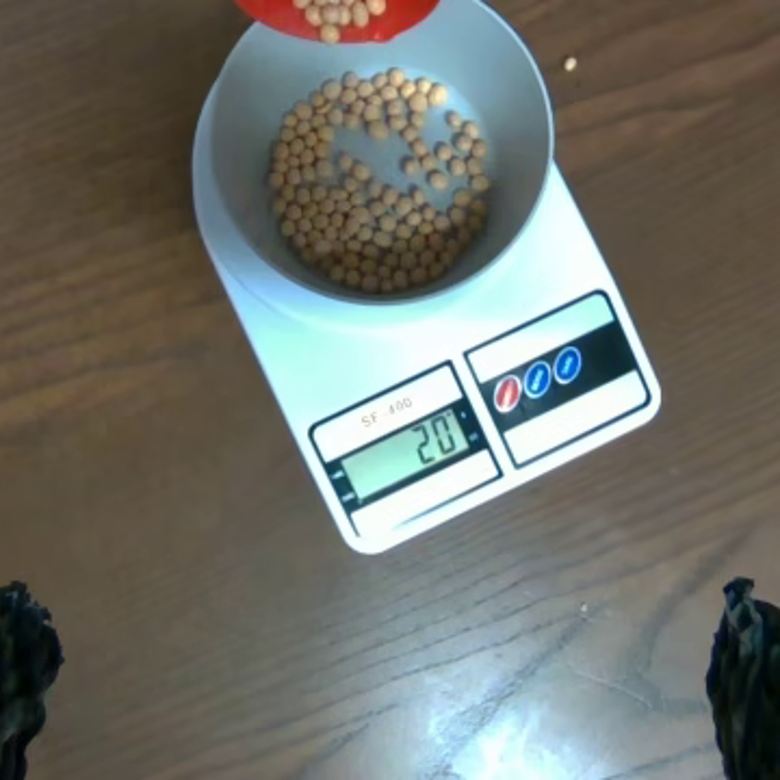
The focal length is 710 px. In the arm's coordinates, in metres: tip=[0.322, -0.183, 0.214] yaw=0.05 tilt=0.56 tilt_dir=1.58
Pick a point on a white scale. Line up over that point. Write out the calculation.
White scale: pixel (427, 408)
Going straight down, the gripper lands at: (372, 520)
Offset right in the image ≈ 0.023 m
Offset up in the image ≈ 0.048 m
Image right, in the arm's axes = (cos(yaw), sin(yaw)) = (cos(0.05), sin(0.05)) = (0.999, 0.050)
Image up, in the arm's axes = (-sin(yaw), cos(yaw)) = (-0.050, 0.999)
Move = offset right * image right + offset up * image up = 0.023 * (0.999, 0.050) + 0.048 * (-0.050, 0.999) = (0.021, 0.049) m
New position = tip + move = (0.322, -0.183) + (0.021, 0.049) = (0.343, -0.134) m
Distance to move = sqrt(0.021^2 + 0.049^2) = 0.053 m
Already lined up (within 0.02 m)? 0.053 >= 0.02, so no
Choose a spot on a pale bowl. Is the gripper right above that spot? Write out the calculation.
Pale bowl: pixel (232, 131)
Going straight down, the gripper lands at: (372, 520)
Offset right in the image ≈ -0.052 m
Offset up in the image ≈ 0.143 m
Image right, in the arm's axes = (cos(yaw), sin(yaw)) = (cos(0.05), sin(0.05)) = (0.999, 0.050)
Image up, in the arm's axes = (-sin(yaw), cos(yaw)) = (-0.050, 0.999)
Move = offset right * image right + offset up * image up = -0.052 * (0.999, 0.050) + 0.143 * (-0.050, 0.999) = (-0.059, 0.140) m
New position = tip + move = (0.322, -0.183) + (-0.059, 0.140) = (0.263, -0.043) m
Distance to move = sqrt((-0.059)^2 + 0.140^2) = 0.152 m
Lined up (within 0.02 m)? 0.152 >= 0.02, so no
